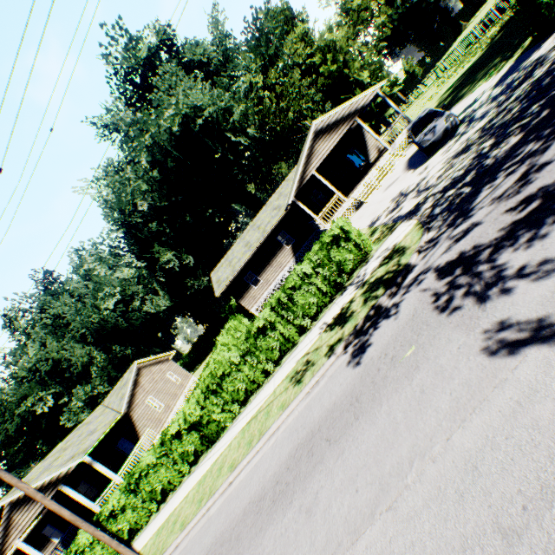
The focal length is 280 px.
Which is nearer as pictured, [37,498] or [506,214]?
[506,214]

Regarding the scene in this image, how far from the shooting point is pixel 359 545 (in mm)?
3992

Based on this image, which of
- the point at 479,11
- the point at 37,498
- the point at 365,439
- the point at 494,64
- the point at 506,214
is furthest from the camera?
the point at 479,11

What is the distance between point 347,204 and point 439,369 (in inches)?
724

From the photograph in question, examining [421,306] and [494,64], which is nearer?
[421,306]

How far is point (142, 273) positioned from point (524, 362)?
70.9m

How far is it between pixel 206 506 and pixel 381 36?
56.5m

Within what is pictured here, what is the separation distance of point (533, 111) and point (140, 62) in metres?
51.1

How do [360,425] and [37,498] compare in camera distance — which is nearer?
[360,425]

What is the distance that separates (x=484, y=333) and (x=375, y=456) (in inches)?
109

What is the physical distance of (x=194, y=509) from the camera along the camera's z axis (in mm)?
9344

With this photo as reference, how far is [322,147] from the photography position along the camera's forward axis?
21.0 metres

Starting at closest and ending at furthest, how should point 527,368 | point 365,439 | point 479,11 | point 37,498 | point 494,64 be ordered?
point 527,368, point 365,439, point 37,498, point 494,64, point 479,11

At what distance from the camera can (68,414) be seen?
169 feet

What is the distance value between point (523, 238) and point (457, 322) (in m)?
2.00

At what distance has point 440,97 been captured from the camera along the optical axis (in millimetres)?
24062

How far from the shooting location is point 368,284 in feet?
32.0

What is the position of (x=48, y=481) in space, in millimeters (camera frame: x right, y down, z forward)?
(-14400, 12821, 17422)

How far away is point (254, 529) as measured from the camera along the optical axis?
6.20 meters

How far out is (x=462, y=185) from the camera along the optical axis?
8.91 metres

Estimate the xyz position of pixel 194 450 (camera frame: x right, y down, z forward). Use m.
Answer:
(-3.81, 7.97, 12.78)

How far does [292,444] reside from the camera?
721 centimetres

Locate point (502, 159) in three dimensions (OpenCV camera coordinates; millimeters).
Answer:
(6396, -3340, 7887)
